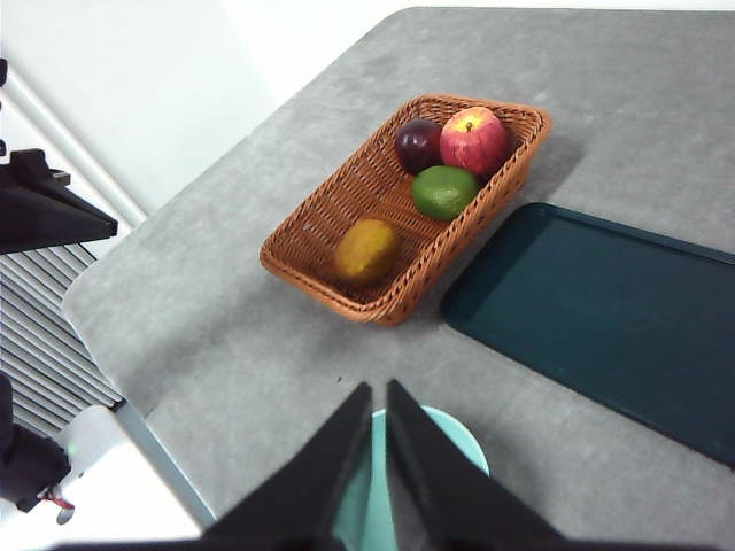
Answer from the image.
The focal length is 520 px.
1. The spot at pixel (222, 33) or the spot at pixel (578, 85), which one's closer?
The spot at pixel (578, 85)
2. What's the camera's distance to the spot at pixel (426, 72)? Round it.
77 cm
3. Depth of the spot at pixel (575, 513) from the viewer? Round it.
34 cm
